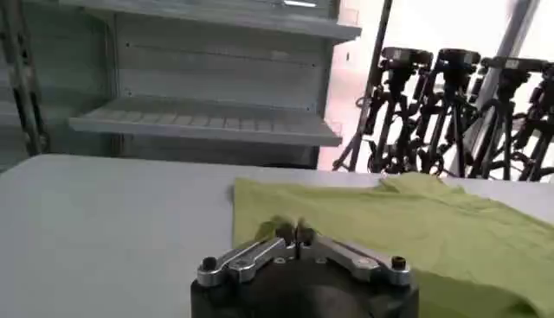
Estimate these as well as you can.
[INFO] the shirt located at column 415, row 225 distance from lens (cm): 42.8
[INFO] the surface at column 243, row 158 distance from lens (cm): 135.1
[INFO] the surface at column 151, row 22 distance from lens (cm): 112.7
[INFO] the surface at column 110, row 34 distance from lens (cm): 111.0
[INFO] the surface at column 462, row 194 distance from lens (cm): 54.7
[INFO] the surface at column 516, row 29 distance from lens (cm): 153.3
